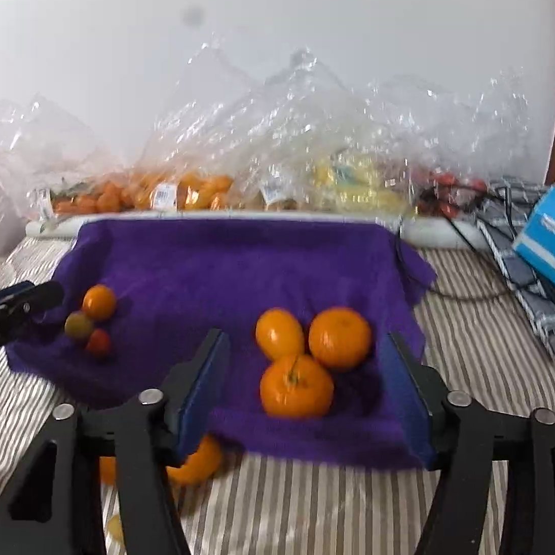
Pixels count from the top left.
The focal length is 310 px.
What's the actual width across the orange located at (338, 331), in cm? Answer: 4
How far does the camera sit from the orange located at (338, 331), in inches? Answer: 8
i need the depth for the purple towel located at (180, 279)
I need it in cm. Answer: 29
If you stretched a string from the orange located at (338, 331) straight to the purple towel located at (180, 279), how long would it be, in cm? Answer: 18
